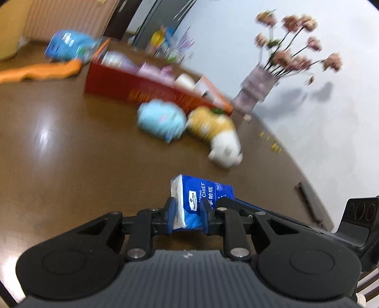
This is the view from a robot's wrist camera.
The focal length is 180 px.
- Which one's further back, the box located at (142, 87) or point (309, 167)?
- Point (309, 167), I'd say.
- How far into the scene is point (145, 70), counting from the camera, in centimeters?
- Its depth is about 38.6 cm.
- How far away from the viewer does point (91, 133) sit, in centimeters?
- 22.1 cm from the camera.
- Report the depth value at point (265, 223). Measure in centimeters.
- 8.1 cm from the camera.
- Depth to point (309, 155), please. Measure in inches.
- The depth is 26.5 in.
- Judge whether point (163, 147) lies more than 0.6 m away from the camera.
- no
